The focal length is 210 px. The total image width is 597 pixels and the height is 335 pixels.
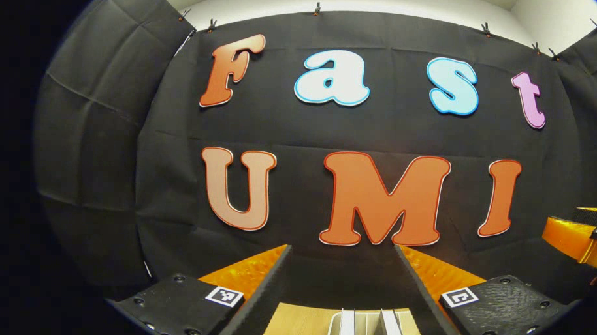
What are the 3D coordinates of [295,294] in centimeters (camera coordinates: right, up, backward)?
(-4.1, -52.2, -63.0)

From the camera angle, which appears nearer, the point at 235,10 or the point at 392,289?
the point at 392,289

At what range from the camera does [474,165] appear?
1.418 ft

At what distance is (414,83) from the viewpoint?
1.618 ft

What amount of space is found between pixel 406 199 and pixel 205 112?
0.73 metres

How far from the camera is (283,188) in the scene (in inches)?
23.77

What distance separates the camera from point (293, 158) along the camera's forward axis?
591 mm

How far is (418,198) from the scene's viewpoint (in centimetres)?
47.7

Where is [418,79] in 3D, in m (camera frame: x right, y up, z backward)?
(0.344, 0.294, -0.489)

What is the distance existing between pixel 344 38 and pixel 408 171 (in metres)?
0.53

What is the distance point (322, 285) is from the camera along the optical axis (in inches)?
23.30

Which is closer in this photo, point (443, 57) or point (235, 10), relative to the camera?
point (443, 57)

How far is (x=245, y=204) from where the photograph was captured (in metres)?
0.66

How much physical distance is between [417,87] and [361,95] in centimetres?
17.3

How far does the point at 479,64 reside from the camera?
41.1 centimetres

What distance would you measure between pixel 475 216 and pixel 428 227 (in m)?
0.16

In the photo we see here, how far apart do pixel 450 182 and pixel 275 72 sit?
2.154 feet

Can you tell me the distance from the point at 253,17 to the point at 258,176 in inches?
29.23

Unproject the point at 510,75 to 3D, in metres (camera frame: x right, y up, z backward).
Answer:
(0.715, 0.355, -0.363)

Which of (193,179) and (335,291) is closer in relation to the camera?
(335,291)

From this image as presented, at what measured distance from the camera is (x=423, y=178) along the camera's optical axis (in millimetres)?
473
